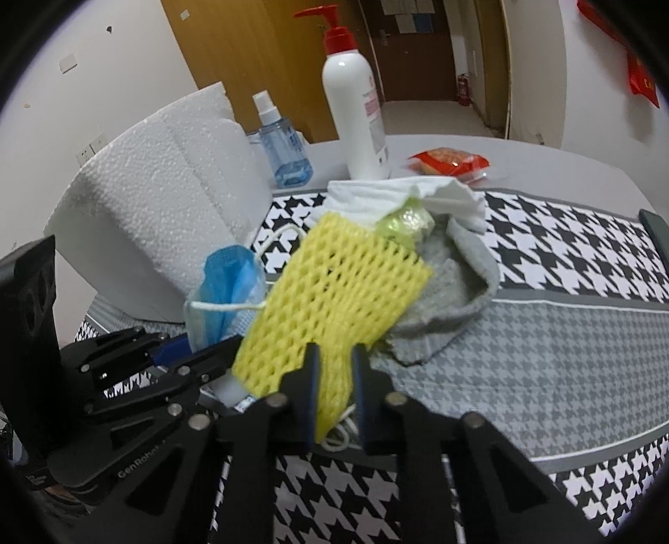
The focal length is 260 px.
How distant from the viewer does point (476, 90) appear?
74.89 inches

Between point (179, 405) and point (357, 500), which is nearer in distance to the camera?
point (179, 405)

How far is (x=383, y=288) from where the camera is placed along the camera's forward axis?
0.129 metres

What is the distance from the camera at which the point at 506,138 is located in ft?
4.430

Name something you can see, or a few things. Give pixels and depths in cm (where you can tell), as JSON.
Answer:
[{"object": "yellow foam net", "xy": [339, 301]}, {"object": "grey cloth", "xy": [452, 301]}, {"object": "mask", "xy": [224, 285], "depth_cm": 13.4}, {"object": "white towel", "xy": [402, 197], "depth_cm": 15.1}]

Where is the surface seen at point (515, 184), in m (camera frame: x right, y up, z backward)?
(0.194, 0.107, -0.210)

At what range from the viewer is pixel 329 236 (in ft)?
0.449

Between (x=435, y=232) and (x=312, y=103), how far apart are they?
55.61 inches

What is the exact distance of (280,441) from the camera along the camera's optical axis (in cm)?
6.5

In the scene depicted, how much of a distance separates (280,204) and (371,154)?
121 mm

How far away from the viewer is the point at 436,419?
7.1cm

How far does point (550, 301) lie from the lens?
0.132 m

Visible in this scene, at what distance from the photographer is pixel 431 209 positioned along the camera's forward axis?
6.16 inches

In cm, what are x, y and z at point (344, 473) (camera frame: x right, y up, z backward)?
(0.5, -10.2, -11.1)

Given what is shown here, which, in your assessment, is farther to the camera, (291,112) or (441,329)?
(291,112)

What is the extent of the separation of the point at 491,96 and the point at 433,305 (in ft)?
8.882

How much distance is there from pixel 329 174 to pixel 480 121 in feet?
9.094

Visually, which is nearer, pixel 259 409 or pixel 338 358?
pixel 259 409
